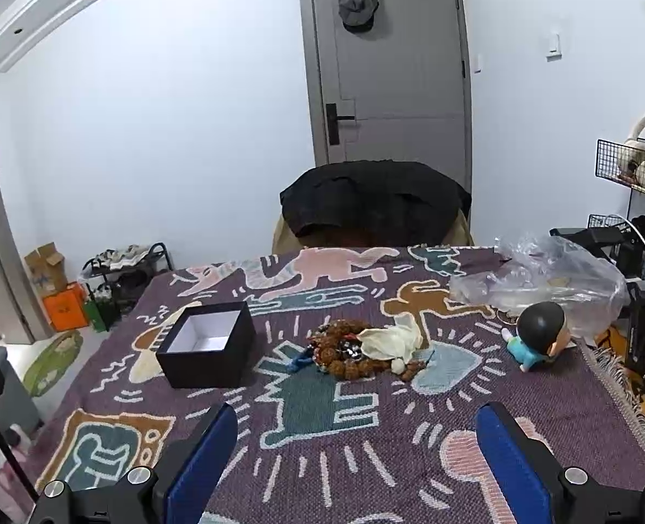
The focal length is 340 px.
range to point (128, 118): 66.4 in.
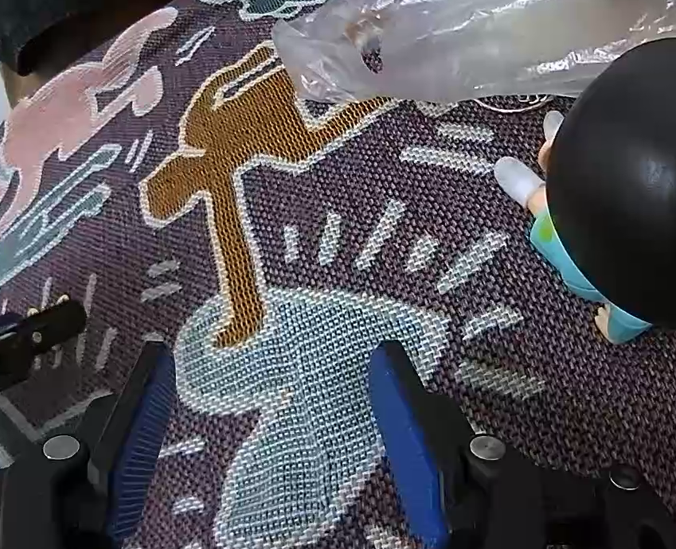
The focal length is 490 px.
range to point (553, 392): 5.5 in.
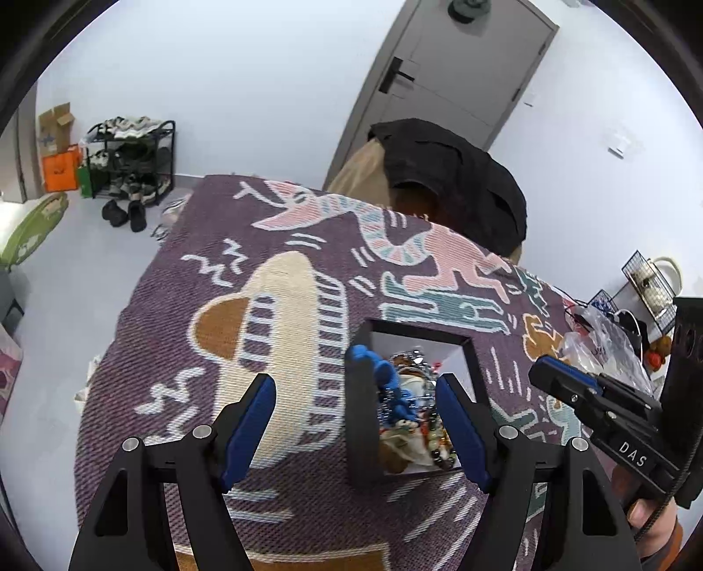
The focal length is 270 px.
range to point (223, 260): 10.0 in.
